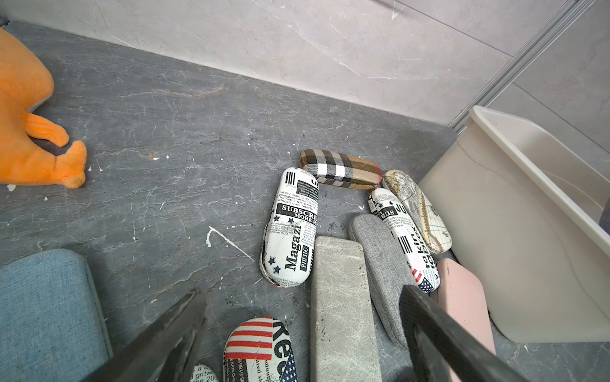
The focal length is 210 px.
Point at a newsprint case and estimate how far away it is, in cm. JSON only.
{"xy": [292, 228], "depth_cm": 26.6}
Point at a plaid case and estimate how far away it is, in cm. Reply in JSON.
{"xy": [340, 169], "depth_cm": 36.1}
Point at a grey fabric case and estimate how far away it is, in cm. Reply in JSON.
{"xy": [379, 265], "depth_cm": 27.4}
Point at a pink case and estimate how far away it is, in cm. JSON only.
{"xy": [462, 297], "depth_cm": 29.0}
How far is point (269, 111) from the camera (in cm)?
46.0
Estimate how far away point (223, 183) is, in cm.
31.5
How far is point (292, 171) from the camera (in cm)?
32.5
